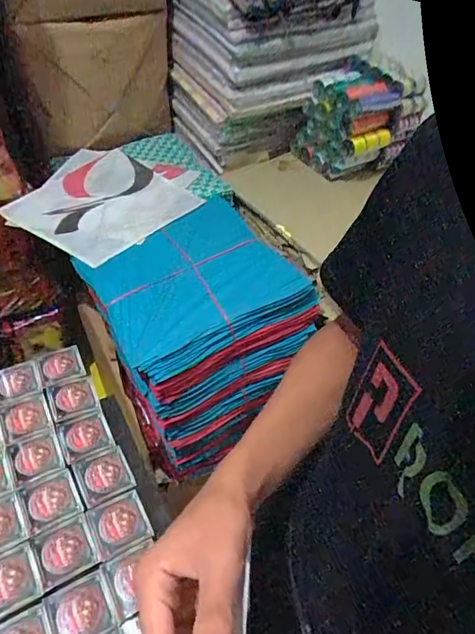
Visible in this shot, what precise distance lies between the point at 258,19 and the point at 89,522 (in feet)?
3.23

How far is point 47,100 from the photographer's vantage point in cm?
114.7

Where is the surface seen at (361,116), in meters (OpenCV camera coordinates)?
(0.279, -0.451, 1.028)

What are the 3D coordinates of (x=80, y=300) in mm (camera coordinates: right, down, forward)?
(-467, -49, 1356)

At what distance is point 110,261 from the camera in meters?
0.92

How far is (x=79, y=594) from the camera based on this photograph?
0.46 metres

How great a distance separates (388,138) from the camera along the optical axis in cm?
111.4

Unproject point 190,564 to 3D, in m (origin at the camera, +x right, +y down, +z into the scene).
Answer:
(-0.031, 0.167, 0.307)

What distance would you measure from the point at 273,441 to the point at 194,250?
2.262 ft

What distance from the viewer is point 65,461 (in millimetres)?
553

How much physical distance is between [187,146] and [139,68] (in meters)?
0.22

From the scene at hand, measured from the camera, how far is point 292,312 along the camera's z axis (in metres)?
0.88

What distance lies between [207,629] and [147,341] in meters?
0.56

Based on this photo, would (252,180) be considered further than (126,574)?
Yes

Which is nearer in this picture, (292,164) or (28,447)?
(28,447)

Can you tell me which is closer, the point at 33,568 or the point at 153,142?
the point at 33,568

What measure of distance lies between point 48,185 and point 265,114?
1.787 ft

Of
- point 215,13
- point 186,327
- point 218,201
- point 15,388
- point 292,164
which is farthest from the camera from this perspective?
point 292,164

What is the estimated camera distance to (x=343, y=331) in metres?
0.48

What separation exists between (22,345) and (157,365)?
0.77 m

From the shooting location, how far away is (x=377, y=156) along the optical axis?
1140 millimetres

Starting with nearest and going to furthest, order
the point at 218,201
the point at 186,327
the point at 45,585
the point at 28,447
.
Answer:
the point at 45,585
the point at 28,447
the point at 186,327
the point at 218,201

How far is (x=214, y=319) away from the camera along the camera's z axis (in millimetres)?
830
